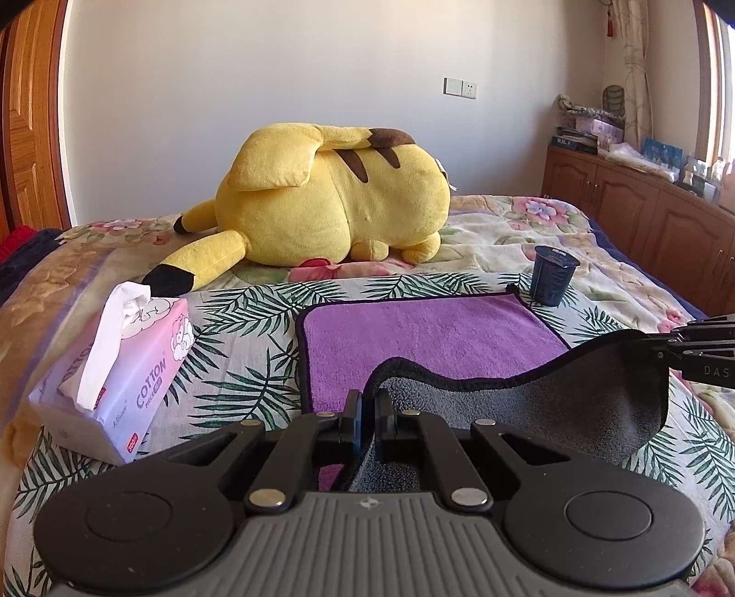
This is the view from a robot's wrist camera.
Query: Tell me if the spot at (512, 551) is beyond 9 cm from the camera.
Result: no
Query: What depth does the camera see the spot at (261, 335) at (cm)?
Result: 31.8 cm
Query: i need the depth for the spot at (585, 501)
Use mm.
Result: 52 mm
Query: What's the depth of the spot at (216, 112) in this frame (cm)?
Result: 111.6 cm
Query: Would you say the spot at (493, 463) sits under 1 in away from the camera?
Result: no
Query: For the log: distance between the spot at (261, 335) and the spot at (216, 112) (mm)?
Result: 1291 mm
